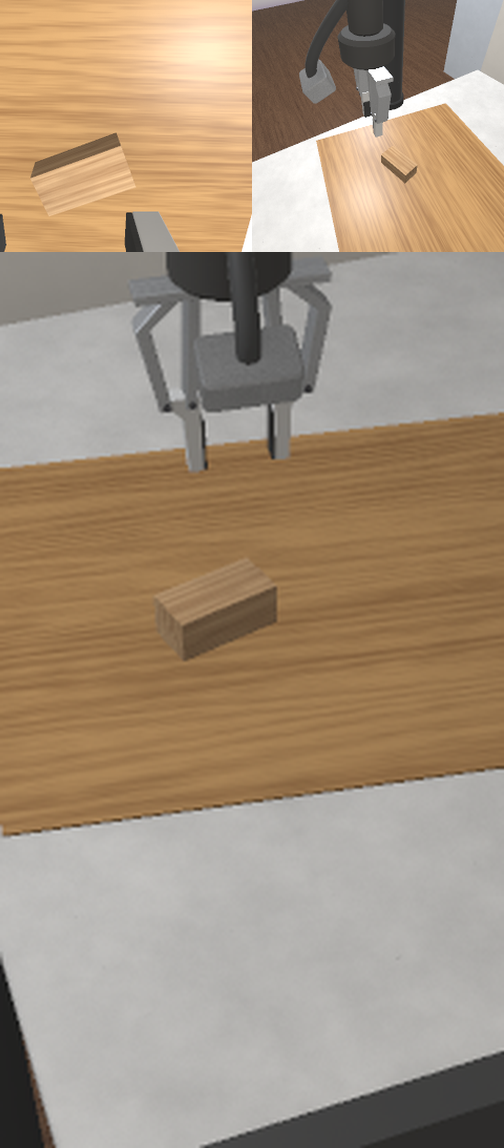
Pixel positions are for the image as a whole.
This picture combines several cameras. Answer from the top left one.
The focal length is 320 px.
From where this photo was taken, how far away is the block located at (82, 175)? [meters] Just the number.
0.254
Find the depth of the surface at (198, 57). [meters] Just the number.
0.275
Relative to the camera, is the surface at (175, 166) nearer than the surface at (59, 176)? Yes or no?
no
What's the z-distance of the surface at (220, 170) from the camera? [meters] Just the number.
0.307
